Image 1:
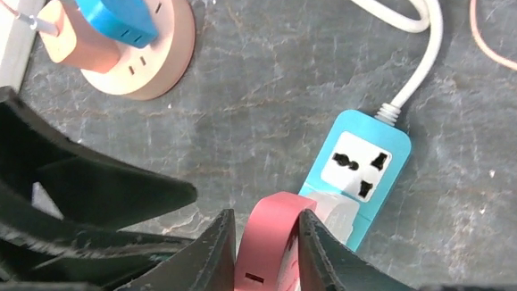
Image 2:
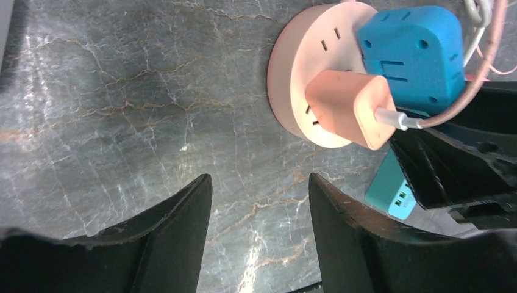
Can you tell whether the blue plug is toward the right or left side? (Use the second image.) Right
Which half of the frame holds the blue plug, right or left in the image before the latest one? Left
